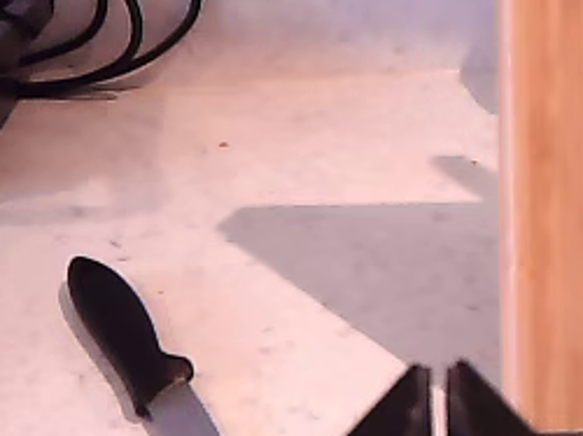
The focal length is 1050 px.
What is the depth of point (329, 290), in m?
0.467
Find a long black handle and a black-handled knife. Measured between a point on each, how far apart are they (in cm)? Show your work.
Long black handle: pixel (115, 315), depth ~ 41.9 cm
Black-handled knife: pixel (157, 376), depth ~ 38.1 cm
Difference across the image ~ 3.1 cm
Depth difference = 41.9 - 38.1 = 3.8 cm
Total distance = sqrt(difference across the image**2 + depth difference**2) = sqrt(3.1**2 + 3.8**2) = 4.9 cm
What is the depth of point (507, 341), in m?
0.364
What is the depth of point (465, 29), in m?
0.815
